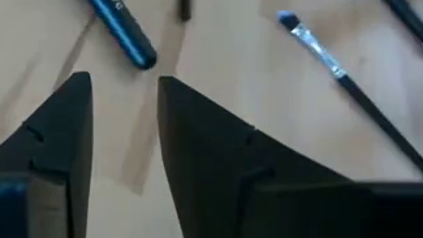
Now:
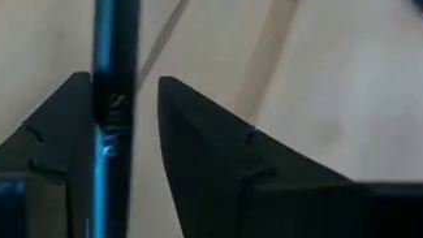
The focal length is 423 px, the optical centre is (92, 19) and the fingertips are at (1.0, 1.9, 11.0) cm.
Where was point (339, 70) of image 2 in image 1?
[226, 85]
